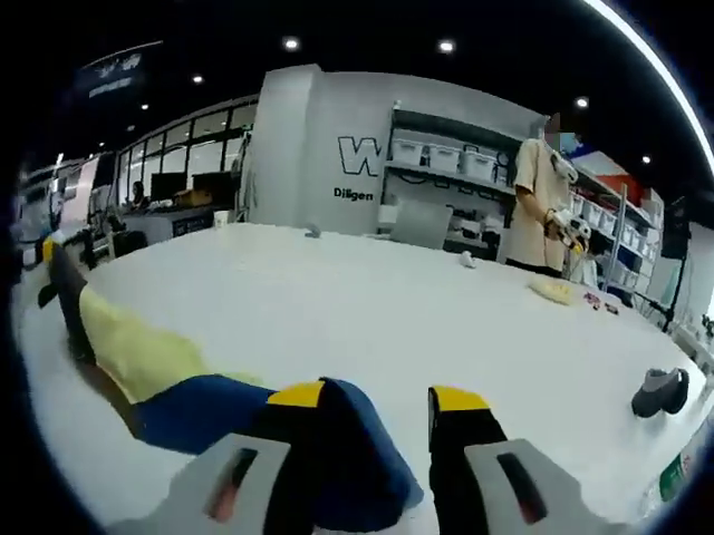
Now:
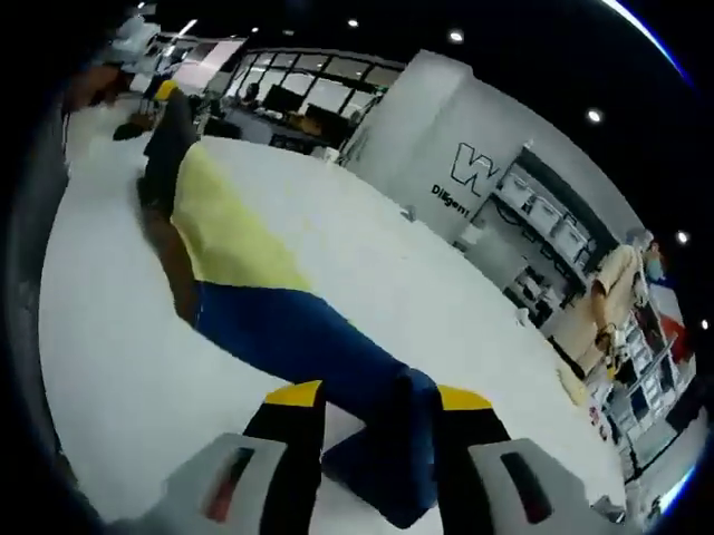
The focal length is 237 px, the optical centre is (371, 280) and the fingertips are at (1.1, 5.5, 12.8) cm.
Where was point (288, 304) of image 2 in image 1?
[198, 390]
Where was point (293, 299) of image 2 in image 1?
[199, 383]
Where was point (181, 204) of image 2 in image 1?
[96, 348]
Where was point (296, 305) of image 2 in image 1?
[204, 388]
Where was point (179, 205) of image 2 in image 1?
[96, 349]
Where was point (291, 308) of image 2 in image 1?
[201, 391]
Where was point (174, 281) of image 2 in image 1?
[122, 414]
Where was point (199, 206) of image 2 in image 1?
[107, 343]
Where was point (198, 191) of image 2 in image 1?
[100, 330]
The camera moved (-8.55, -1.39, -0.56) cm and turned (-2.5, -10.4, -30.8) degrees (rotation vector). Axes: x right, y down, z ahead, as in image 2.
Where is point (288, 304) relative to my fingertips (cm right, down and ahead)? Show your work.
Match in image 1: (198, 390)
Lens distortion: too large to triangulate
Depth by eye ≈ 17.3 cm
Right of the camera ≈ -6.3 cm
Down from the camera ≈ 1.9 cm
From the fingertips = (right, down, depth) − fingertips = (-6.3, 1.9, 17.3) − (1.1, 5.5, 12.8) = (-7.4, -3.6, 4.5) cm
Between the fingers? no
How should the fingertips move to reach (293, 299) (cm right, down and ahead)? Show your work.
Match in image 1: (199, 383)
Lens distortion: too large to triangulate
Depth by eye ≈ 17.5 cm
Right of the camera ≈ -5.9 cm
Down from the camera ≈ 1.5 cm
From the fingertips = (right, down, depth) − fingertips = (-5.9, 1.5, 17.5) − (1.1, 5.5, 12.8) = (-7.0, -4.0, 4.7) cm
Between the fingers? no
